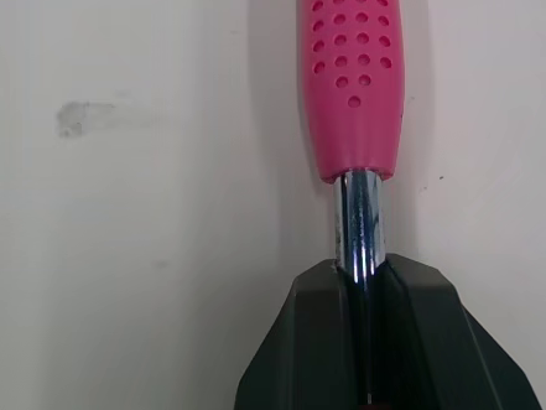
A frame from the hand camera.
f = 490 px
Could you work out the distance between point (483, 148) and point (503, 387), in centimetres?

6.8

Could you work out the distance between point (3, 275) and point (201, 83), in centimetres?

6.5

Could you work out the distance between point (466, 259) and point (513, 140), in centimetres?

3.2

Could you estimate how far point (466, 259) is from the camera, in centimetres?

10.5

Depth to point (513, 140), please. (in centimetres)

11.3

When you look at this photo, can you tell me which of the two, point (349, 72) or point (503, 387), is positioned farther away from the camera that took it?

point (349, 72)

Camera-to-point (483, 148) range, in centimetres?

11.3

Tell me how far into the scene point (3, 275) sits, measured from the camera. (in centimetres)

11.5

